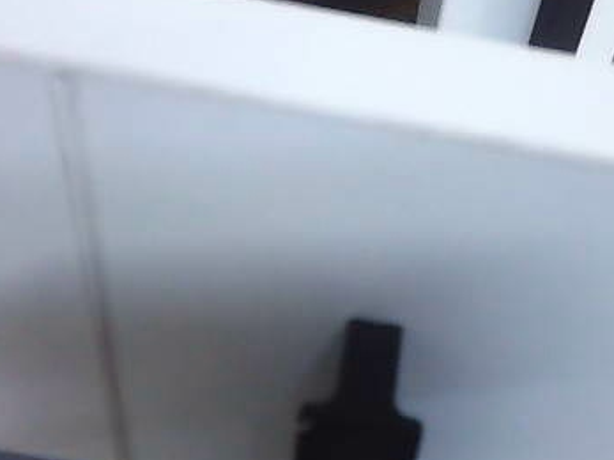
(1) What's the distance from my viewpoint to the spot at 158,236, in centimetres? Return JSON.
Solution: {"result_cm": 8.6}
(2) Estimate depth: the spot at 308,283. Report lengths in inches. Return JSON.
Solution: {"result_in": 3.4}
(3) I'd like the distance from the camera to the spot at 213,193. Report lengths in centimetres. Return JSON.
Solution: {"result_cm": 8.2}
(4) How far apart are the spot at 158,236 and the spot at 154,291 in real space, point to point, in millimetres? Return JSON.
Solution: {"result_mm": 8}
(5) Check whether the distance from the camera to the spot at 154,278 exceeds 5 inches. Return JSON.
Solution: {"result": false}
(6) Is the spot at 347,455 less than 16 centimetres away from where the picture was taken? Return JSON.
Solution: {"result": true}
